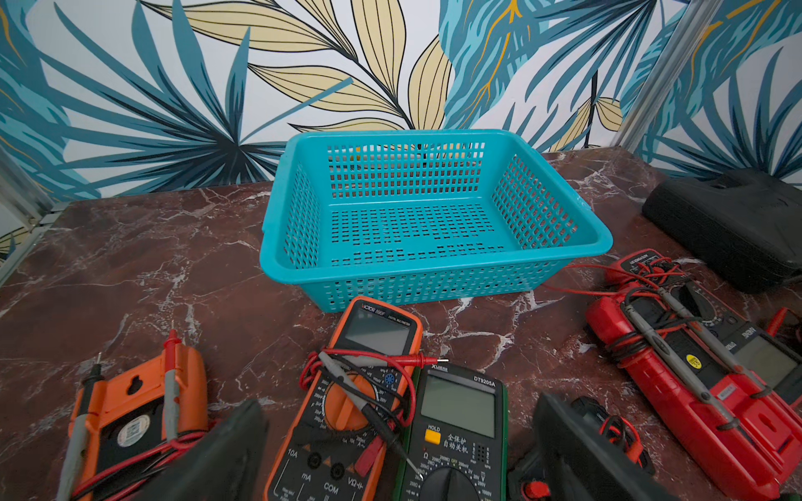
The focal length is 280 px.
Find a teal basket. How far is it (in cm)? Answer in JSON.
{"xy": [410, 216], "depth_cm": 45.8}
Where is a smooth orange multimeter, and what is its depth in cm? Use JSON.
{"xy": [330, 435], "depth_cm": 21.3}
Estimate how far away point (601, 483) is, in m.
0.065
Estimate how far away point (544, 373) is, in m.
0.301
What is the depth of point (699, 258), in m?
0.436
